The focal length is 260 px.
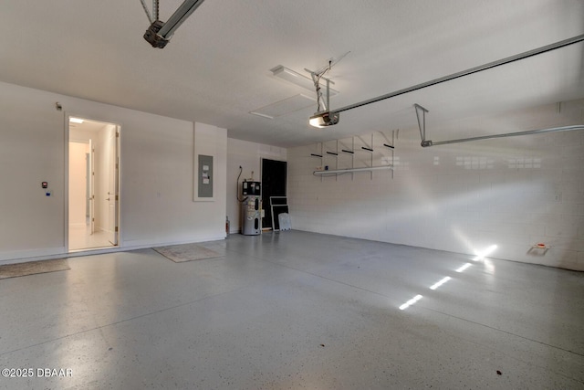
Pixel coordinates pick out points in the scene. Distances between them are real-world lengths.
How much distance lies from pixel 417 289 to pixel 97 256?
546 cm

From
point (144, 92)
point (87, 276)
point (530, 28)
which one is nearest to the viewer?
point (530, 28)

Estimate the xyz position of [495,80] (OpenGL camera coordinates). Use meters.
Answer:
(2.92, 1.64, -3.69)

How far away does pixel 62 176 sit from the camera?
4.58 m

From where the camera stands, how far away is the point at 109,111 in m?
5.04

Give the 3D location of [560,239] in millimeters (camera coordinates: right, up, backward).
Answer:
(4670, -777, -4457)

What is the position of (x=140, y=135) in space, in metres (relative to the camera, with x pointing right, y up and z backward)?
(-3.21, 1.25, -5.42)

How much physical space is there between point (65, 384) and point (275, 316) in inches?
61.4

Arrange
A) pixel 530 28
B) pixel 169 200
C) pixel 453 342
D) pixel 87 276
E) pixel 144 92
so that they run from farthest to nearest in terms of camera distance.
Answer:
pixel 169 200 > pixel 144 92 > pixel 87 276 > pixel 530 28 > pixel 453 342

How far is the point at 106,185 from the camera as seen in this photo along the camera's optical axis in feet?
21.9

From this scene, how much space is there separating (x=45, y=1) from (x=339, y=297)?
412 cm

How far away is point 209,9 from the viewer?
2365 mm

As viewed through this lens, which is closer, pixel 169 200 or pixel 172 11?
pixel 172 11

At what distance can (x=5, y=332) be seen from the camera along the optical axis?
2.16 metres

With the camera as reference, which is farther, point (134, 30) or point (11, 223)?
point (11, 223)

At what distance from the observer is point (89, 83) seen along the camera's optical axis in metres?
4.02

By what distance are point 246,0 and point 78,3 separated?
1.53m

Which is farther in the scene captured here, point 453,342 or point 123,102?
point 123,102

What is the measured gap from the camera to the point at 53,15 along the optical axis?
8.15ft

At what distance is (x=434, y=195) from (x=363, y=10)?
4.70 meters

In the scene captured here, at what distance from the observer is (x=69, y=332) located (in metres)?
2.18

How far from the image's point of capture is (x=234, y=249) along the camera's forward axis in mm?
5516

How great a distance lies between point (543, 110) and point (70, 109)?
857 centimetres
